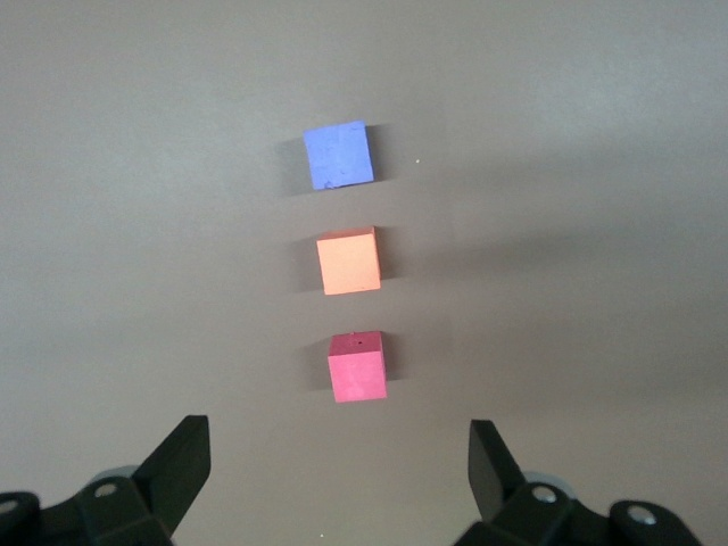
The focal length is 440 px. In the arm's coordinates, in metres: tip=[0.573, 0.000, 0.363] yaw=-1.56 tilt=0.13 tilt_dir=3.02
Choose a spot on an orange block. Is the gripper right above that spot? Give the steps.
Orange block: at (349, 263)
Spot straight below the gripper: (362, 274)
Error right in the picture ≈ -0.013 m
Error up in the picture ≈ 0.012 m
Picture right, in the arm's axes = (cos(yaw), sin(yaw)) = (cos(-1.56), sin(-1.56)) = (0.011, -1.000)
Picture up, in the arm's axes = (-sin(yaw), cos(yaw)) = (1.000, 0.011)
Move = error right × picture right + error up × picture up = -0.013 × (0.011, -1.000) + 0.012 × (1.000, 0.011) = (0.012, 0.013) m
Goal = tip + move = (0.573, 0.000) + (0.012, 0.013) = (0.585, 0.013) m
Distance to move = √(0.012² + 0.013²) = 0.018 m
Lined up (within 0.02 m)? 0.018 < 0.02, so yes
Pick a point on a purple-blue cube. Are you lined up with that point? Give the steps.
Purple-blue cube: at (337, 155)
Spot straight below the gripper: (362, 274)
Error right in the picture ≈ -0.022 m
Error up in the picture ≈ 0.122 m
Picture right, in the arm's axes = (cos(yaw), sin(yaw)) = (cos(-1.56), sin(-1.56)) = (0.011, -1.000)
Picture up, in the arm's axes = (-sin(yaw), cos(yaw)) = (1.000, 0.011)
Move = error right × picture right + error up × picture up = -0.022 × (0.011, -1.000) + 0.122 × (1.000, 0.011) = (0.122, 0.023) m
Goal = tip + move = (0.573, 0.000) + (0.122, 0.023) = (0.695, 0.023) m
Distance to move = √(0.122² + 0.023²) = 0.124 m
Lined up (within 0.02 m)? 0.124 ≥ 0.02, so no
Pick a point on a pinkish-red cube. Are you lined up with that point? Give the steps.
Pinkish-red cube: at (356, 366)
Spot straight below the gripper: (362, 274)
Error right in the picture ≈ -0.009 m
Error up in the picture ≈ -0.108 m
Picture right, in the arm's axes = (cos(yaw), sin(yaw)) = (cos(-1.56), sin(-1.56)) = (0.011, -1.000)
Picture up, in the arm's axes = (-sin(yaw), cos(yaw)) = (1.000, 0.011)
Move = error right × picture right + error up × picture up = -0.009 × (0.011, -1.000) + (-0.108) × (1.000, 0.011) = (-0.108, 0.008) m
Goal = tip + move = (0.573, 0.000) + (-0.108, 0.008) = (0.465, 0.008) m
Distance to move = √((-0.108)² + 0.008²) = 0.108 m
Lined up (within 0.02 m)? 0.108 ≥ 0.02, so no
